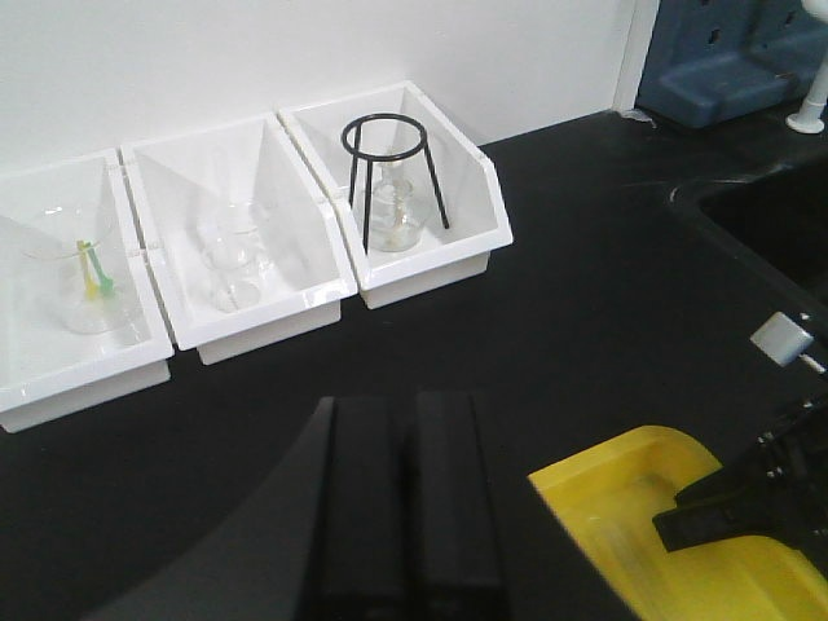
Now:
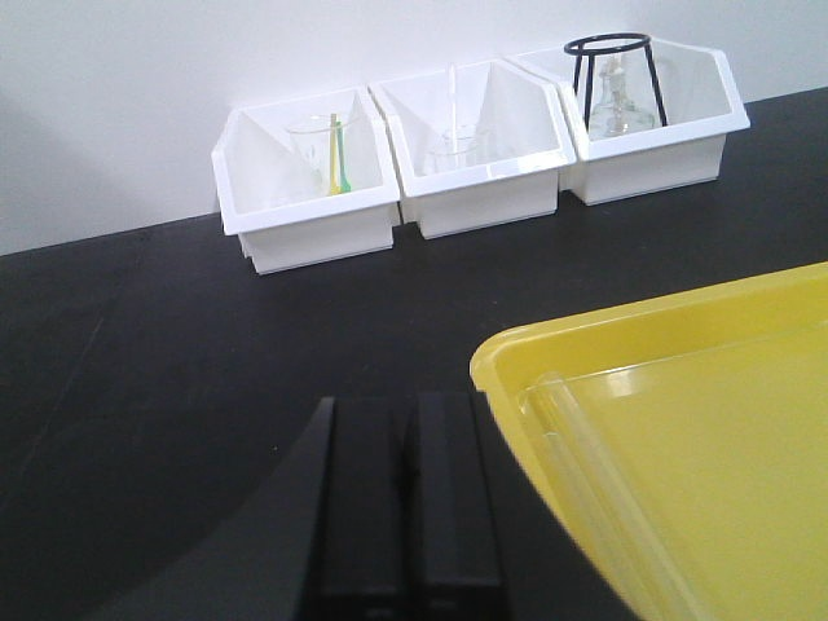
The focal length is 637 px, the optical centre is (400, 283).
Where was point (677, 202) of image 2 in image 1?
[449, 309]
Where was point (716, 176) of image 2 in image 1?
[484, 270]
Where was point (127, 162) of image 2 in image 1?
out of view
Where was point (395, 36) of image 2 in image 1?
[147, 96]
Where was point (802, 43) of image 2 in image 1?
[566, 81]
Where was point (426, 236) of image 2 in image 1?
[207, 362]
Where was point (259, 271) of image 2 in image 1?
[11, 431]
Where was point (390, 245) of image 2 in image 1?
[167, 378]
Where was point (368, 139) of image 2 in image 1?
[127, 272]
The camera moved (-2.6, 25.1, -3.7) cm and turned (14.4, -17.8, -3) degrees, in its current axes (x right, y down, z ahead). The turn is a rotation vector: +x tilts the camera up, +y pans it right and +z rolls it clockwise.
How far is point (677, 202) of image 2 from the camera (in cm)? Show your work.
Match in image 1: (449, 309)
Lens distortion: small
With the camera's turn undone = (449, 309) rotated by (-14.4, 17.8, 3) degrees = (662, 493)
Shift in y = 493 - 202 = 291 px
Pixels from centre = 493 - 283 = 210 px
Depth = (focal length * move down - pixels from centre * move ahead) / shift = (637 * 25.1 - 210 * (-3.7)) / 291 = (15988.7 - (-777)) / 291 = 16765.7 / 291 = 57.6 cm
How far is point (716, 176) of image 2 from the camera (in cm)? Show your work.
Match in image 1: (484, 270)
Lens distortion: small
With the camera's turn undone = (484, 270) rotated by (-14.4, 17.8, 3) degrees = (704, 452)
Shift in y = 452 - 176 = 276 px
Pixels from centre = 452 - 283 = 169 px
Depth = (focal length * move down - pixels from centre * move ahead) / shift = (637 * 25.1 - 169 * (-3.7)) / 276 = (15988.7 - (-625.3)) / 276 = 16614 / 276 = 60.2 cm
